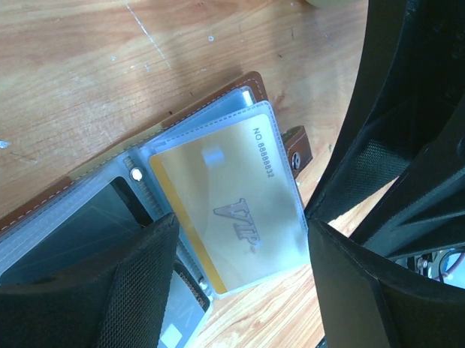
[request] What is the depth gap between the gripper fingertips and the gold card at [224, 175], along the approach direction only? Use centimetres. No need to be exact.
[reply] 1 centimetre
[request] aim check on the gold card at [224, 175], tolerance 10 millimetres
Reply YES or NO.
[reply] NO
